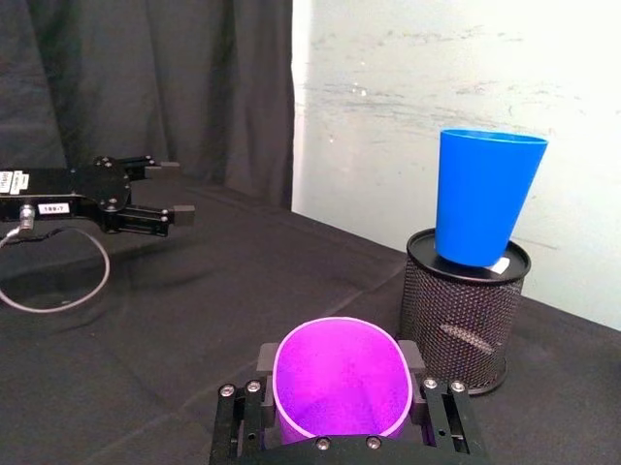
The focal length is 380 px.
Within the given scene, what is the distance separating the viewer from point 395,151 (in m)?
0.813

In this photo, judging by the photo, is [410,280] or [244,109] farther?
[244,109]

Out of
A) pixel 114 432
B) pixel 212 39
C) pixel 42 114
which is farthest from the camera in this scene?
pixel 212 39

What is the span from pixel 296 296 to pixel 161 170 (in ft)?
0.631

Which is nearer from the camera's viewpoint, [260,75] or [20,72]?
[20,72]

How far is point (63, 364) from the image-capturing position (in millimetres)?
292

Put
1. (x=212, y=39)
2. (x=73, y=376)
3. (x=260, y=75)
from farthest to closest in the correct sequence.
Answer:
(x=260, y=75)
(x=212, y=39)
(x=73, y=376)

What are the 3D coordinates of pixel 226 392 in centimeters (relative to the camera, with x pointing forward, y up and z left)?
(13.9, -5.9, 3.0)

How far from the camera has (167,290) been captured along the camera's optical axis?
40.2 cm

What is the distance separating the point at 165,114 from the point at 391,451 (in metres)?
0.825

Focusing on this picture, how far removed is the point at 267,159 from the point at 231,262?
0.532m

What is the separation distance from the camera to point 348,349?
16.4 centimetres

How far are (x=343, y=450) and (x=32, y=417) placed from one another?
0.247 m

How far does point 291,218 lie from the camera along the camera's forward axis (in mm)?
620

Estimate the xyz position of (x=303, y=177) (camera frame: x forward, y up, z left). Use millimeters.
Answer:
(1030, 149, 17)

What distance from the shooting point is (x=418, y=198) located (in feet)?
2.638

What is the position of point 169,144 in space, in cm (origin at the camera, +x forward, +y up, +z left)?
(82.8, 19.2, 30.5)

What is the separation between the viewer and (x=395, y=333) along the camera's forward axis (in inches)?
13.59

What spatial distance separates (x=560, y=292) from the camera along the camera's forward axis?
0.659 m

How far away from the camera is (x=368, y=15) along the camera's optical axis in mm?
773

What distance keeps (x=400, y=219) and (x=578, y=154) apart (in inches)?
13.85

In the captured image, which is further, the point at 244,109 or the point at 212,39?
the point at 244,109

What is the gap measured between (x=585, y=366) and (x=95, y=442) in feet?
1.189
